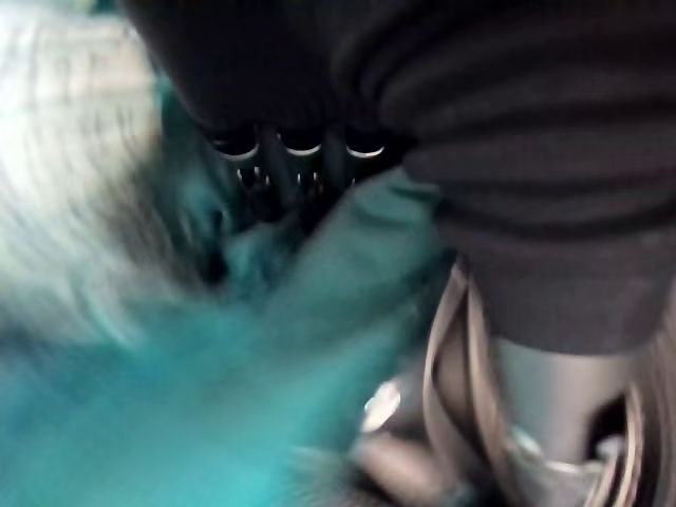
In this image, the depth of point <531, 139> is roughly 1.7in.
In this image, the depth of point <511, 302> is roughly 2.4in.
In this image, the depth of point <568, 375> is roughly 2.5in.
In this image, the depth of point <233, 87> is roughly 2.4in.
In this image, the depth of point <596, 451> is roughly 2.8in.
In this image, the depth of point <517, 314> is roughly 2.5in.
